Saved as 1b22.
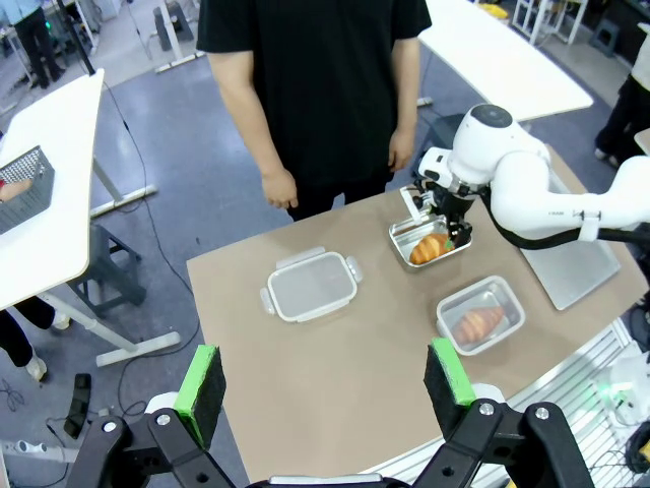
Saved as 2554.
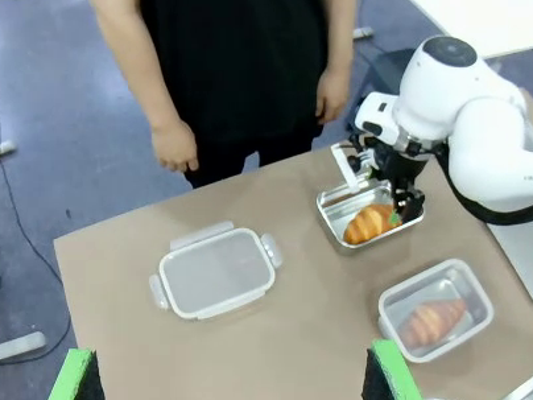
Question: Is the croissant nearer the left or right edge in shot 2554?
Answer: right

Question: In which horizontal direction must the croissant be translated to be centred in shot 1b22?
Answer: left

